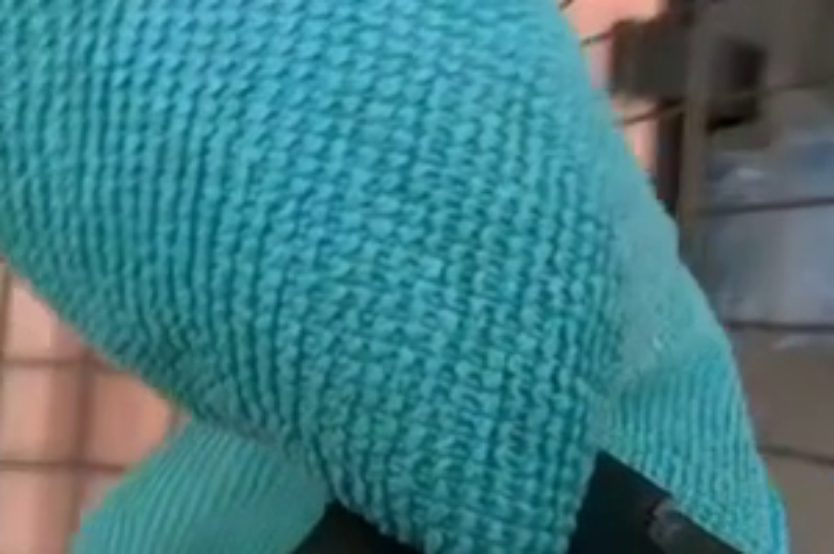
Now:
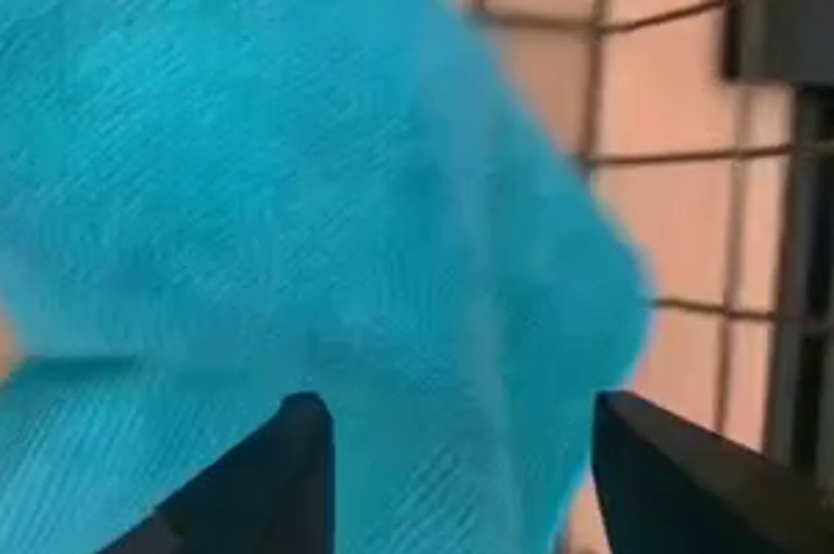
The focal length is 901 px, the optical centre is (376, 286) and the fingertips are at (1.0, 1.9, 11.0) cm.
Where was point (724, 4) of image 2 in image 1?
[611, 37]
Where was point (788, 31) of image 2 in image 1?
[650, 61]
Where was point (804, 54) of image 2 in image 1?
[660, 76]
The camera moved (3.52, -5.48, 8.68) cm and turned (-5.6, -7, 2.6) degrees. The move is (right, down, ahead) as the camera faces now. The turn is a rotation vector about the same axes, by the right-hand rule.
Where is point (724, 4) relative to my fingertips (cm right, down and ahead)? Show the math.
Match in image 1: (611, 37)
Lens distortion: small
Without the rotation = (611, 37) rotated by (5.6, 7, -2.6) degrees = (729, -87)
Parallax in y = -87 - 4 = -91 px
Pixels from centre = -87 - 286 = -373 px
Depth = (focal length * move down - pixels from centre * move ahead) / parallax = (901 * (-5.48) - (-373) * 8.68) / (-91) = (-4937.48 - (-3237.64)) / (-91) = -1699.84 / (-91) = 18.7 cm
Right of the camera = (x - centre x) * depth / focal length = (724 - 376) * 18.7 / 901 = 7.2 cm
Down from the camera = (y - centre y) * depth / focal length = (4 - 286) * 18.7 / 901 = -5.9 cm
Offset = (right, down, depth) - fingertips = (7.2, -5.9, 18.7) - (1.0, 1.9, 11.0) = (6.2, -7.8, 7.7) cm
Is that point where the fingertips would close? no
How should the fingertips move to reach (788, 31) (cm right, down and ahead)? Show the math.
Match in image 1: (650, 61)
Lens distortion: small
Without the rotation = (650, 61) rotated by (5.6, 7, -2.6) degrees = (773, -64)
Parallax in y = -64 - 31 = -95 px
Pixels from centre = -64 - 286 = -350 px
Depth = (focal length * move down - pixels from centre * move ahead) / parallax = (901 * (-5.48) - (-350) * 8.68) / (-95) = (-4937.48 - (-3038)) / (-95) = -1899.48 / (-95) = 20.0 cm
Right of the camera = (x - centre x) * depth / focal length = (788 - 376) * 20.0 / 901 = 9.1 cm
Down from the camera = (y - centre y) * depth / focal length = (31 - 286) * 20.0 / 901 = -5.7 cm
Offset = (right, down, depth) - fingertips = (9.1, -5.7, 20.0) - (1.0, 1.9, 11.0) = (8.1, -7.6, 9.0) cm
Is that point where the fingertips would close? no
